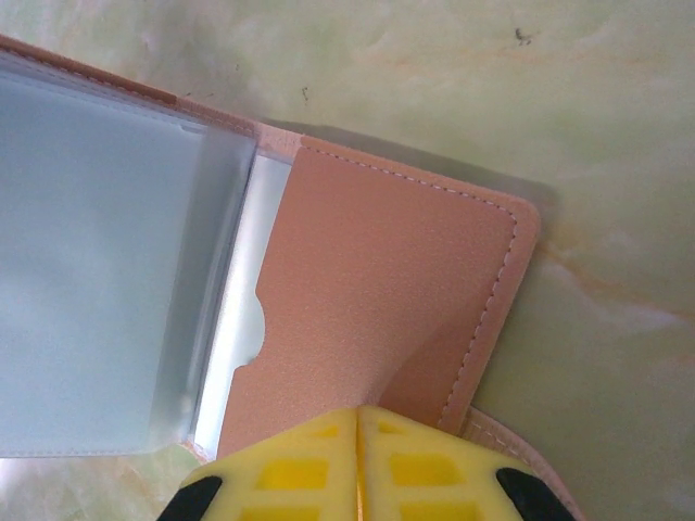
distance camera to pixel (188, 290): 115 mm.
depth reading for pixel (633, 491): 70 mm.
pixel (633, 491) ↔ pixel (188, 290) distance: 107 mm.
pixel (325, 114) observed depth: 106 mm.
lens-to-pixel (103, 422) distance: 114 mm.
